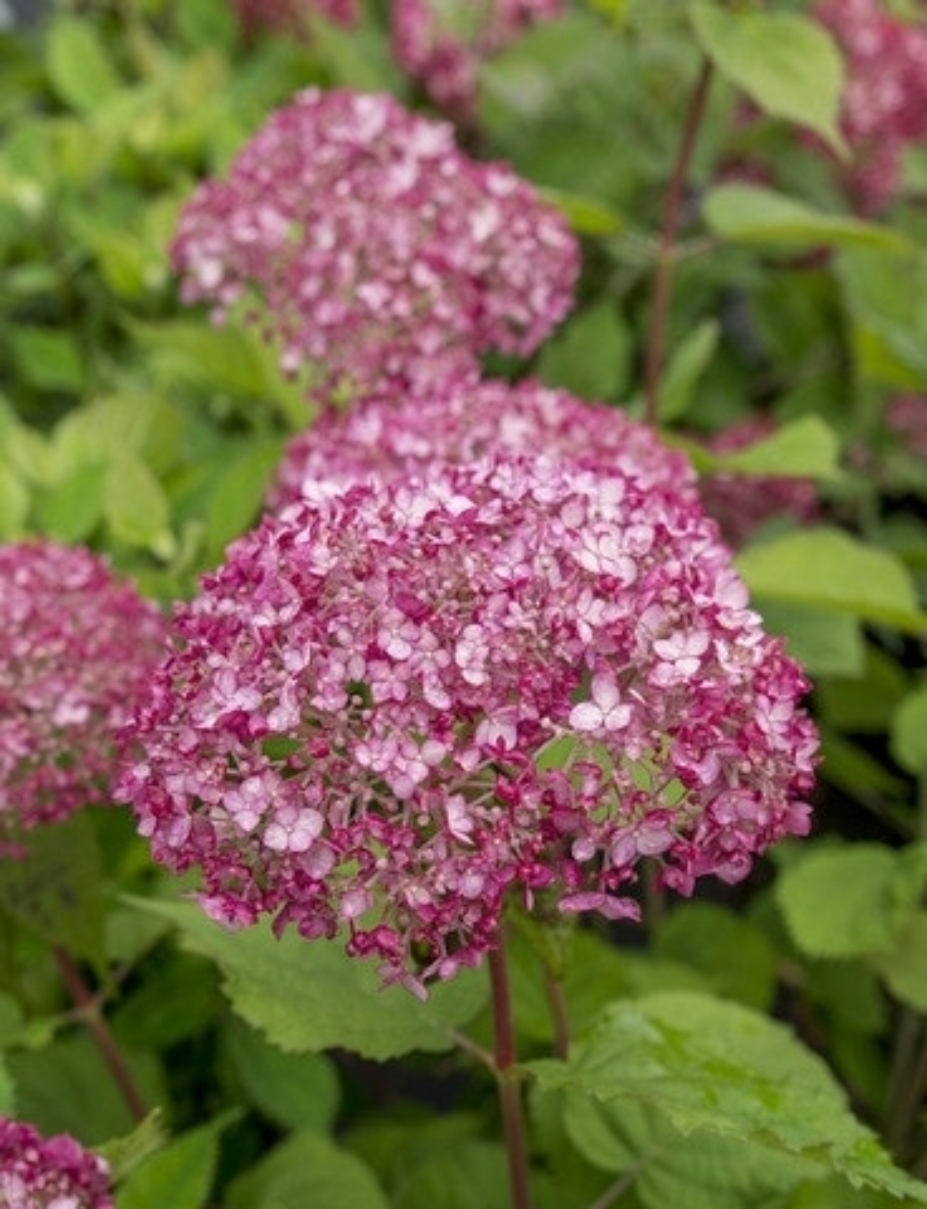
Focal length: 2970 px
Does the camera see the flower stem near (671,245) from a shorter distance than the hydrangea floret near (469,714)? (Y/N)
N
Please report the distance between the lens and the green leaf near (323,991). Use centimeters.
approximately 69.5cm
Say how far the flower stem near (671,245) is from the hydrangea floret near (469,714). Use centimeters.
approximately 35.5cm
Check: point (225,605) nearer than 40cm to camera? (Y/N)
N
